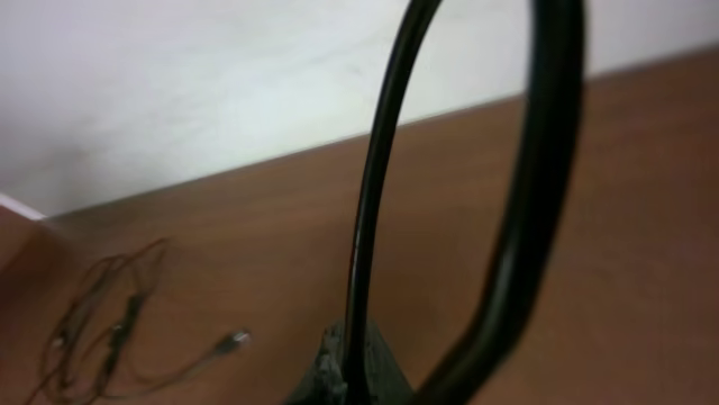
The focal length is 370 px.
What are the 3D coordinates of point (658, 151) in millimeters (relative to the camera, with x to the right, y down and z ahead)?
(265, -45, 316)

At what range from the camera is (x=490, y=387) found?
0.269 metres

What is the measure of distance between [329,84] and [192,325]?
347mm

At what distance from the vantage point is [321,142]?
55.1cm

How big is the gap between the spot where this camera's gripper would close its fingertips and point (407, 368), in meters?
0.238

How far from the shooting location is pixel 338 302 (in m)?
0.375

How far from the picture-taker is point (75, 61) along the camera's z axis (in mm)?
499

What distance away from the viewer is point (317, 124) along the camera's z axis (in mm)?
523

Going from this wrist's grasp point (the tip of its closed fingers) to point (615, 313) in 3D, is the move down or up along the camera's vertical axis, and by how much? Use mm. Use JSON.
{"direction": "down", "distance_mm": 45}

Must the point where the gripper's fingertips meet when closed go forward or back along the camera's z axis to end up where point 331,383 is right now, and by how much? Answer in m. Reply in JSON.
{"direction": "back", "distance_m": 0.032}

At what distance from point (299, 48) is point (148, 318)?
0.411 metres

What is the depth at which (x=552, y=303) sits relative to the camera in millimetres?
285

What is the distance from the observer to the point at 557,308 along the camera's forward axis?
280mm

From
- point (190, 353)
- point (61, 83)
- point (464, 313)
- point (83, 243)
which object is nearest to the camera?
point (464, 313)

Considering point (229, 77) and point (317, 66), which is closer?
point (317, 66)

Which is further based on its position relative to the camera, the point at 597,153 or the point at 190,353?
the point at 190,353

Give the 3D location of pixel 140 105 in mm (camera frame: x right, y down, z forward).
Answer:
(-327, -147, 550)

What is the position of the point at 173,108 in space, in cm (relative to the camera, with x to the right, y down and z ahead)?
(-27.3, -14.0, 54.2)

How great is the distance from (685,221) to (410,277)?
22.2 cm

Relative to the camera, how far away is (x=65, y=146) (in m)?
0.668

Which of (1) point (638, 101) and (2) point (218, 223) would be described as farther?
(2) point (218, 223)

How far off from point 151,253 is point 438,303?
49.0 cm

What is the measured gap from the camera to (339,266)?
1.317ft

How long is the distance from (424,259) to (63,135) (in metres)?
0.676

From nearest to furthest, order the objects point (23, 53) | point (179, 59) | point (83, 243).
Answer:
point (179, 59) < point (23, 53) < point (83, 243)

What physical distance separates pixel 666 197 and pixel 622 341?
12.7cm

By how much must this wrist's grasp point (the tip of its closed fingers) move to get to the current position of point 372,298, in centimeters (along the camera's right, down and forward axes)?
(1.6, 6.0, 26.4)
